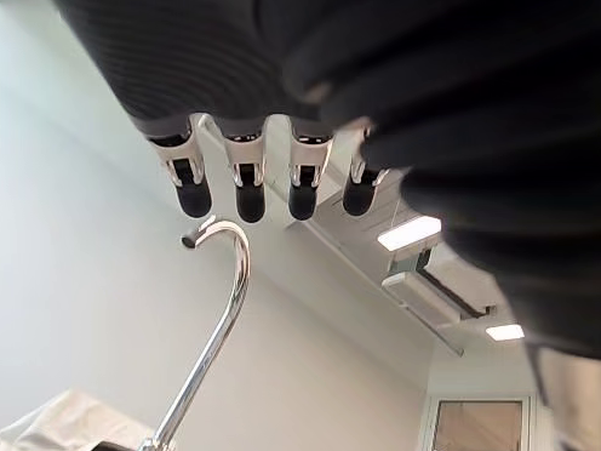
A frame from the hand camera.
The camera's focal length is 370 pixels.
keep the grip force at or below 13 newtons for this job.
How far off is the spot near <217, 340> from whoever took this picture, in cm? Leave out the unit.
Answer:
56.0
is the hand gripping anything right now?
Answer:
no, it doesn't look like the hand is holding anything.
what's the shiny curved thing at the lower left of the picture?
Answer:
it's a metal hook, like the top of a clothes hanger.
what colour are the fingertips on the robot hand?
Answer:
the fingertips are black.
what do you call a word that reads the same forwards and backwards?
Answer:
it's called a palindrome.
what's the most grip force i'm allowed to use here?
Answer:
13 newtons
